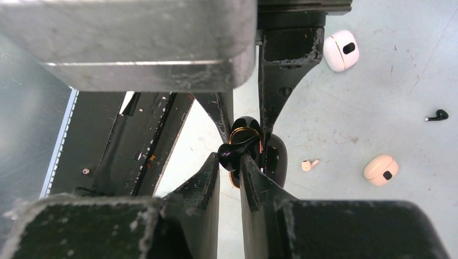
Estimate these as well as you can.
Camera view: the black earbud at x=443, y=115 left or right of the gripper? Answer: Right.
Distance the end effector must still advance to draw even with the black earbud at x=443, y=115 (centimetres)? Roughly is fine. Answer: 18 centimetres.
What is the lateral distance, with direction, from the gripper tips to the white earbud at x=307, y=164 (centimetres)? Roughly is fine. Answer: 13 centimetres right.
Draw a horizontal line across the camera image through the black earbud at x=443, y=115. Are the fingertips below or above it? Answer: Below.
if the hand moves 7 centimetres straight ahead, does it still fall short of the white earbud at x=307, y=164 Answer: Yes.
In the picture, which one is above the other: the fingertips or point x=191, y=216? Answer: The fingertips.
